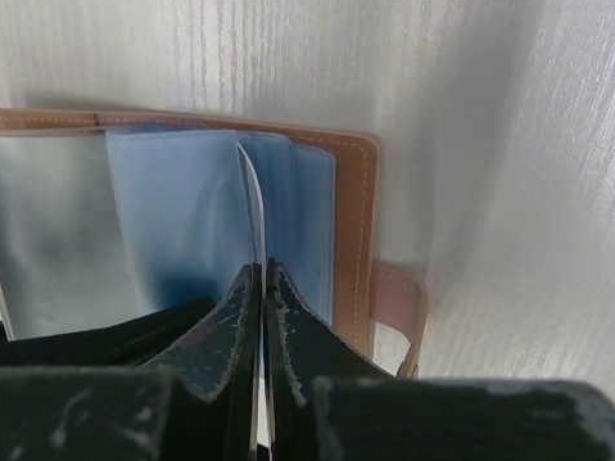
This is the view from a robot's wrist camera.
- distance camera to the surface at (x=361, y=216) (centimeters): 15.2
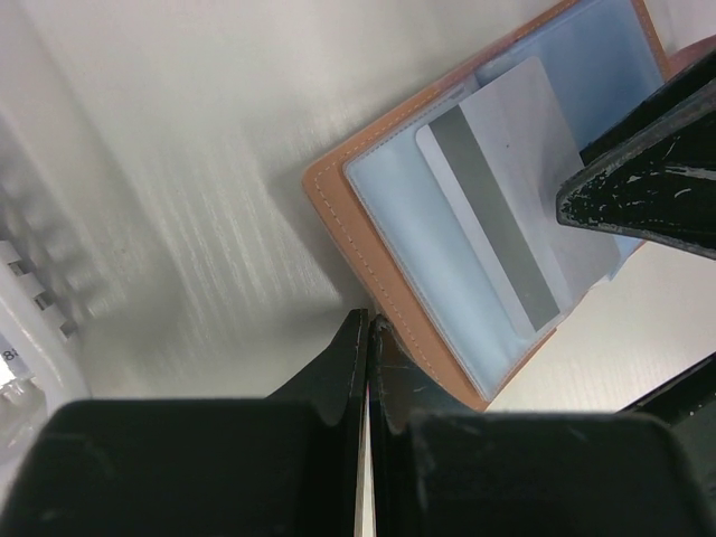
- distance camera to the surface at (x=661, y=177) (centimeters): 12.0
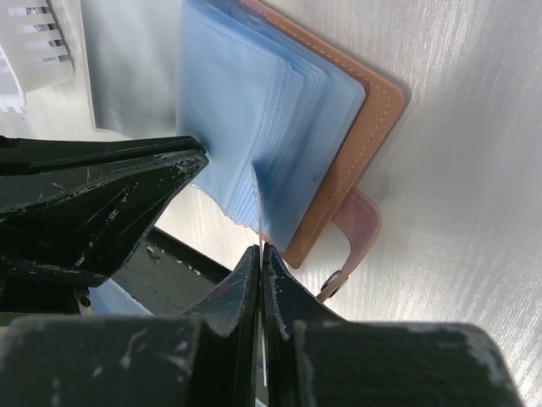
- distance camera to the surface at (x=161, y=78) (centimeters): 17.6
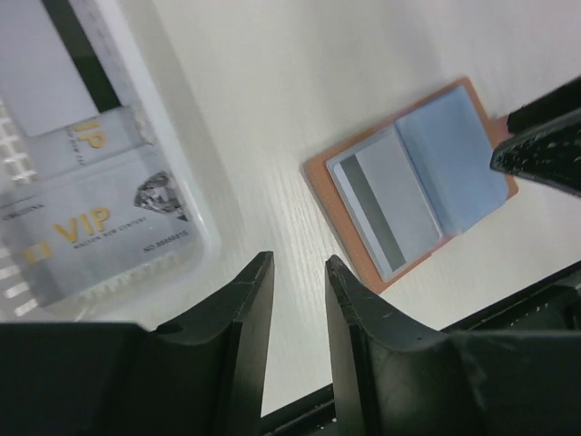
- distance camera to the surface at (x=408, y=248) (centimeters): 25.6
